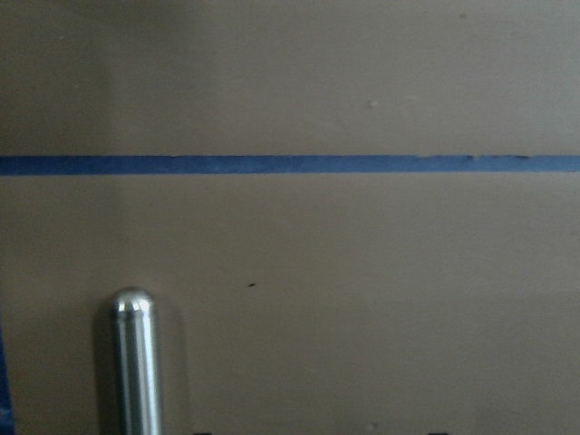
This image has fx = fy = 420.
**Question:** Need the camera-distance difference: the spot at (477, 323) minus the spot at (86, 68). Measure in millimeters. Roughly is fine. Just the number.
**Answer:** 48

**Question:** How far apart, point to point, are the spot at (508, 176) and the spot at (477, 323), in millimeters? Roughly is fine. Just the number.
**Answer:** 91

**Question:** I wonder if the spot at (508, 176) is further away from the camera than the spot at (44, 74). Write 1 for yes and 0 for no.
**Answer:** 1

**Question:** the depth at the spot at (266, 267), in millimeters? Roughly is fine. Just the number.
**Answer:** 236

**Question:** How far into the scene is the spot at (492, 33), counting from the camera, in millimeters? Roughly is fine. Just the number.
**Answer:** 236

**Question:** What's the 3D distance the spot at (492, 33) to the spot at (44, 74), in millimeters? Roughly is fine. Just the number.
**Answer:** 239

